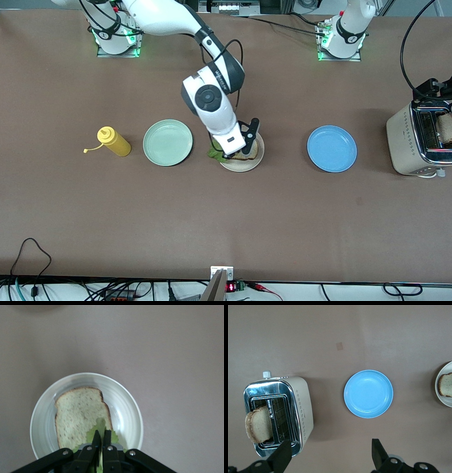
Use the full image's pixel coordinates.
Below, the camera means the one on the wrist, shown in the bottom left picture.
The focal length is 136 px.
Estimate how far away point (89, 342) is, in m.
0.28
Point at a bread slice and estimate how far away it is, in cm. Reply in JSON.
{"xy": [81, 415], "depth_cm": 24.8}
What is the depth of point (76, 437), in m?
0.24
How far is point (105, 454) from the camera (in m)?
0.11
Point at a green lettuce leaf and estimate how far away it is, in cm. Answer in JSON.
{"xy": [101, 432], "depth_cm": 14.8}
